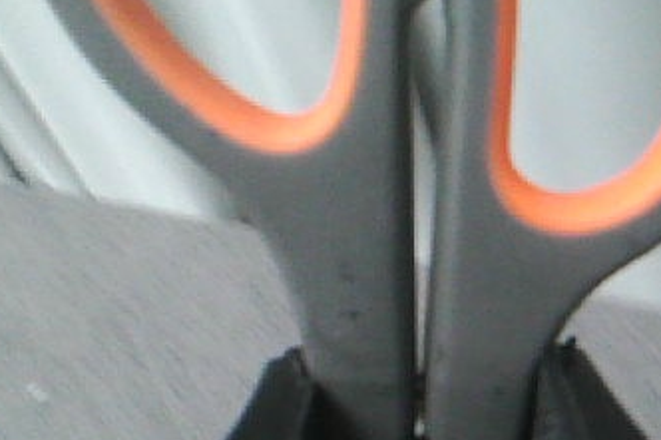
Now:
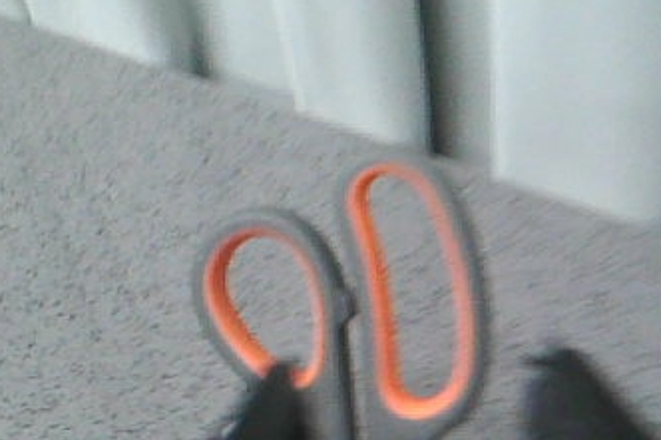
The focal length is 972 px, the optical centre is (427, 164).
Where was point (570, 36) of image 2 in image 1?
[577, 148]
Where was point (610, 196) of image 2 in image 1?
[646, 288]
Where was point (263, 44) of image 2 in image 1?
hidden
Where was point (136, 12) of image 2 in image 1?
[180, 173]
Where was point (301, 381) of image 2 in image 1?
on the gripper
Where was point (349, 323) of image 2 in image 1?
moved
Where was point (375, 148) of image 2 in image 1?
hidden
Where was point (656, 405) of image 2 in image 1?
out of view
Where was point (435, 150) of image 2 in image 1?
hidden
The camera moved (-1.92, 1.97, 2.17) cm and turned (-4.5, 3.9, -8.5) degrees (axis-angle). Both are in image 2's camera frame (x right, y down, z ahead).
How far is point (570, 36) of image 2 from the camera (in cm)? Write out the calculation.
Same point in image 1: (577, 148)
Lens distortion: small
With the camera's turn undone = (577, 148) rotated by (4.5, -3.9, 8.5) degrees = (517, 89)
Disparity in x = 517 - 570 = -53 px
Pixels from centre = 517 - 427 = 90 px
Depth = (focal length * move right - pixels from centre * move ahead) / disparity = (972 * (-1.92) - 90 * 2.17) / (-53) = (-1866.24 - 195.3) / (-53) = -2061.54 / (-53) = 38.9 cm
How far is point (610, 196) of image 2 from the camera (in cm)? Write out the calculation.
Same point in image 1: (646, 288)
Lens distortion: small
With the camera's turn undone = (646, 288) rotated by (4.5, -3.9, 8.5) degrees = (562, 236)
Disparity in x = 562 - 610 = -48 px
Pixels from centre = 562 - 427 = 135 px
Depth = (focal length * move right - pixels from centre * move ahead) / disparity = (972 * (-1.92) - 135 * 2.17) / (-48) = (-1866.24 - 292.95) / (-48) = -2159.19 / (-48) = 45.0 cm
